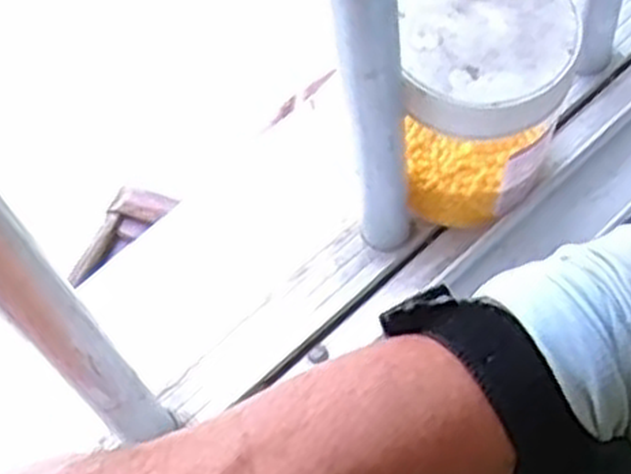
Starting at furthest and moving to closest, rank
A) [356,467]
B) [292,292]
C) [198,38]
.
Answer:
[292,292]
[198,38]
[356,467]

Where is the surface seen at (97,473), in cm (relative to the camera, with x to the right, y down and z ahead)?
(-5.5, 6.0, 24.2)

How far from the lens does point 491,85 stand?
0.970ft

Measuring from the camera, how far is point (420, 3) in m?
0.31

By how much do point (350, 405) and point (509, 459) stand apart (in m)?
0.04

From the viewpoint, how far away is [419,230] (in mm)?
367

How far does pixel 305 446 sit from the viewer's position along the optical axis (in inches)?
8.84

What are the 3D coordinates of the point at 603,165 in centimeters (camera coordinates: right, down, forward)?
(11.4, -2.8, 37.4)

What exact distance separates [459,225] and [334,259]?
5.0 cm

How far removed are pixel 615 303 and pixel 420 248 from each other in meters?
0.13

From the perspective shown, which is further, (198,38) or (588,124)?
(588,124)

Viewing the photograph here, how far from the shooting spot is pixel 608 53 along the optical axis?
389 mm

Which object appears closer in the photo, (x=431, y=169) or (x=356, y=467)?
(x=356, y=467)

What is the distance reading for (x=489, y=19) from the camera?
308 millimetres

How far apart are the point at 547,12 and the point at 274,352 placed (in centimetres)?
15.0

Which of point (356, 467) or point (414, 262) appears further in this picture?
point (414, 262)

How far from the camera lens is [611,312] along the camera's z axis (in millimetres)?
241

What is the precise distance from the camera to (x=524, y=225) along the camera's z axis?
1.183ft

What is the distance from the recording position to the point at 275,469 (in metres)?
0.22

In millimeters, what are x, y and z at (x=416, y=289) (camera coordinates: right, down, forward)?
(38, 20, 355)

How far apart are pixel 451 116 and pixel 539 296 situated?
75 mm

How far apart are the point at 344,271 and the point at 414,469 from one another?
0.15 m

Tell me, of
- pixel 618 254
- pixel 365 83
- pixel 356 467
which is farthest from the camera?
pixel 365 83
